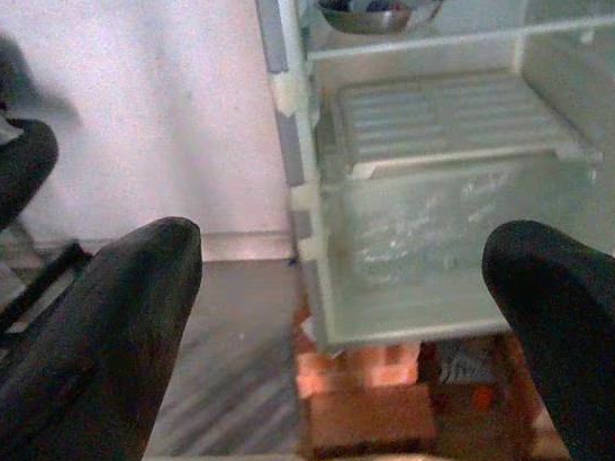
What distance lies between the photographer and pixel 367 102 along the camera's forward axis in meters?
0.700

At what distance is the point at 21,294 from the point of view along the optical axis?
1046mm

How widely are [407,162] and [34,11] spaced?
2.387ft

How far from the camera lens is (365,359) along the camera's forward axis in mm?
751

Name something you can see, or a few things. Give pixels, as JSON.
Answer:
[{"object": "metal bowl", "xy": [382, 5]}, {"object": "clear drawer", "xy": [430, 226]}]

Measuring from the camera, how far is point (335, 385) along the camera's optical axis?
792 millimetres

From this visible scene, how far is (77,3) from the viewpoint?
80.2cm

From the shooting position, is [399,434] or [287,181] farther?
[399,434]

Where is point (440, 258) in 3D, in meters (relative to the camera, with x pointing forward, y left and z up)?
(0.711, -0.206, -0.043)

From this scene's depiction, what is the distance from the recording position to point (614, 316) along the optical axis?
0.210 ft

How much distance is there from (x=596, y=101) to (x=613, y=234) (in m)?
0.168

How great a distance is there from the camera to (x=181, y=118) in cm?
92.8

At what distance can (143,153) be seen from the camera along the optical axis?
990 mm

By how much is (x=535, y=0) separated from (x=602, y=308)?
2.422 feet

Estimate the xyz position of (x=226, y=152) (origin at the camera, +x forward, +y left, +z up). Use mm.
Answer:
(971, 171, 165)

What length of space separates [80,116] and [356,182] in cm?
65.9

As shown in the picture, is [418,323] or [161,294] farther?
[418,323]

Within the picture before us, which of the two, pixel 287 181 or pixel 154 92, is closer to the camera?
pixel 287 181
